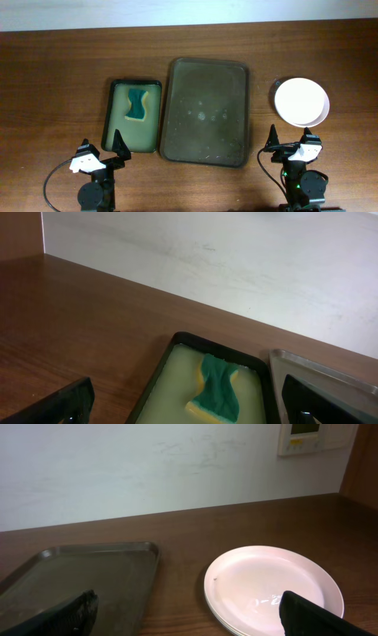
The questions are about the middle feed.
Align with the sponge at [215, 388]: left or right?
The sponge at [215, 388]? right.
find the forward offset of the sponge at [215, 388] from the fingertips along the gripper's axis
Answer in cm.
Close to 14.7 cm.
